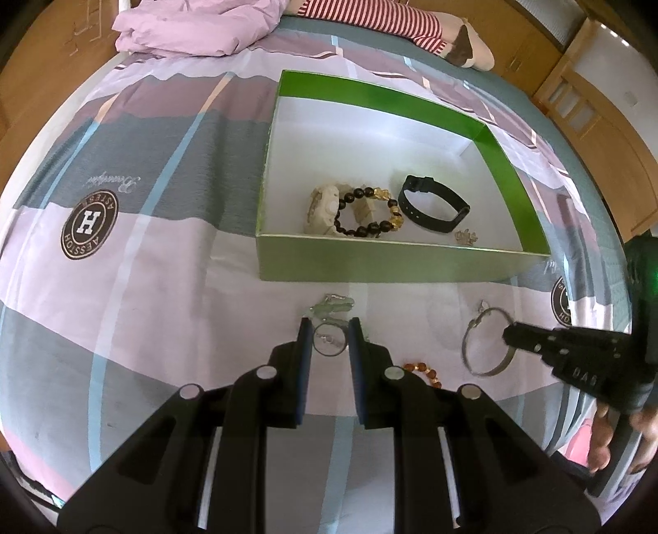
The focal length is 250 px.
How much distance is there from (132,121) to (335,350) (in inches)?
14.78

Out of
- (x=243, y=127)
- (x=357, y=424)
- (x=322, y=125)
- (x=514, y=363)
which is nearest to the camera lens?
(x=357, y=424)

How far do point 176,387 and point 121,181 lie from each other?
213 mm

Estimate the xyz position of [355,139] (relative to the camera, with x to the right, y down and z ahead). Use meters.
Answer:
(0.031, -0.146, 0.279)

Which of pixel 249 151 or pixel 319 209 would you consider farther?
pixel 249 151

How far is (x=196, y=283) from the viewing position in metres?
0.172

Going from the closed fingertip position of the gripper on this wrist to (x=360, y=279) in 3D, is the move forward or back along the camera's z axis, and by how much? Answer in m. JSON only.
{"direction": "forward", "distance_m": 0.069}

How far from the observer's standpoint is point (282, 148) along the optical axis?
0.248 meters

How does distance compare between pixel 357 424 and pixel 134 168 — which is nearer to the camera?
pixel 357 424

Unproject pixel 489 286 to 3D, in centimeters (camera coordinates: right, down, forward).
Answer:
(17.7, 2.7, 23.8)

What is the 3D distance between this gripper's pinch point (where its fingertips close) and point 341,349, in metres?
0.060

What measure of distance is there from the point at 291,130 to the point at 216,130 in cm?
8.7

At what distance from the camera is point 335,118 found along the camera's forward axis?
0.267m

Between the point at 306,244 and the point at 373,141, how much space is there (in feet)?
0.701

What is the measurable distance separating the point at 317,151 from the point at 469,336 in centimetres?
24.7

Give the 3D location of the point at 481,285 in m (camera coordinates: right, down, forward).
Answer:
(0.163, 0.026, 0.235)

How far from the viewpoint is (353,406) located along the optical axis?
0.538ft

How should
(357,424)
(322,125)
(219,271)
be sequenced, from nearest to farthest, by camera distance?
1. (357,424)
2. (219,271)
3. (322,125)

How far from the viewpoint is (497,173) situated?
0.256 meters

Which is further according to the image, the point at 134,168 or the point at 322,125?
the point at 322,125

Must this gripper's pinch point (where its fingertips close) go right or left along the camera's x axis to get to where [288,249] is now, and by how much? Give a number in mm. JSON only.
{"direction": "left", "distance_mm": 22}

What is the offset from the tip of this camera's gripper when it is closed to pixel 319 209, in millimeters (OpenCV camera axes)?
(-6, -72, 50)

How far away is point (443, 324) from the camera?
0.681 ft

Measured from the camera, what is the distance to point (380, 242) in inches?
5.53

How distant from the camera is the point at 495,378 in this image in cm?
19.5

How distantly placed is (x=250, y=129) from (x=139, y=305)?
218 mm

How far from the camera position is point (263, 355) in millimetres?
166
